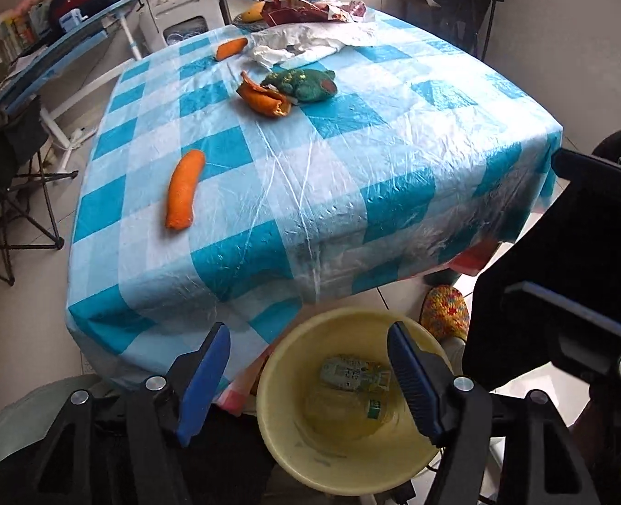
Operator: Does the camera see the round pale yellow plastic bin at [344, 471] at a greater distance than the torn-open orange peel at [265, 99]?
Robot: yes
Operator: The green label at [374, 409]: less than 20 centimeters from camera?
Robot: no
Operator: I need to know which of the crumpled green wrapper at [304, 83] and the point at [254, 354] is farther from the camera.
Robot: point at [254, 354]
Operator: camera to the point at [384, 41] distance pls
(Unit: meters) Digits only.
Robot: 0.290
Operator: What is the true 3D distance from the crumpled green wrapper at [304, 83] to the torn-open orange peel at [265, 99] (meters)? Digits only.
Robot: 0.034
